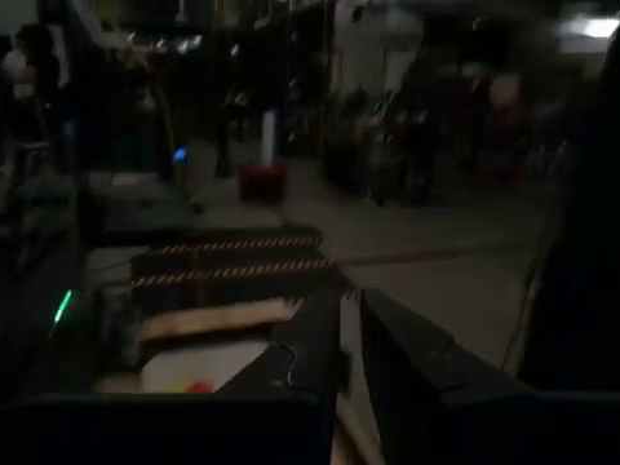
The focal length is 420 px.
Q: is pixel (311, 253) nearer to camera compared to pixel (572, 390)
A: No
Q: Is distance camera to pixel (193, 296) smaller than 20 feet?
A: Yes
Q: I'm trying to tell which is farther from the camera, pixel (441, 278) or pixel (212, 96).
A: Pixel (212, 96)
